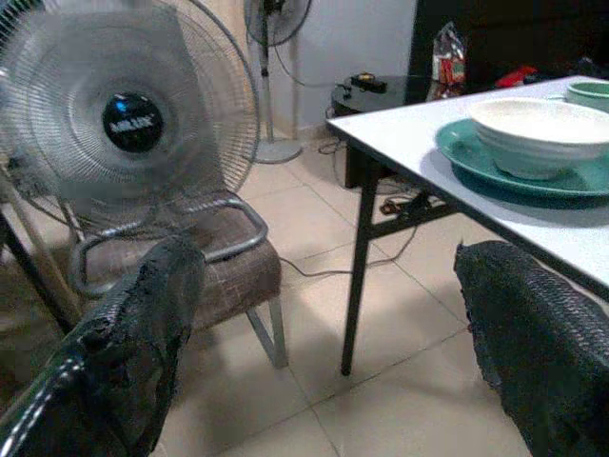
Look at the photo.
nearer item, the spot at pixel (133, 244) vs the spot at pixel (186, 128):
the spot at pixel (186, 128)
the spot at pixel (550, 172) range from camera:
418 mm
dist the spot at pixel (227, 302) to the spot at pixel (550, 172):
613 mm
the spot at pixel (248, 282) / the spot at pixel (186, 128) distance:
330 mm
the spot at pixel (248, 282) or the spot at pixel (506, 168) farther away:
the spot at pixel (248, 282)
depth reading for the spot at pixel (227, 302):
802 mm
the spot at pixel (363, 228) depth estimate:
746 mm
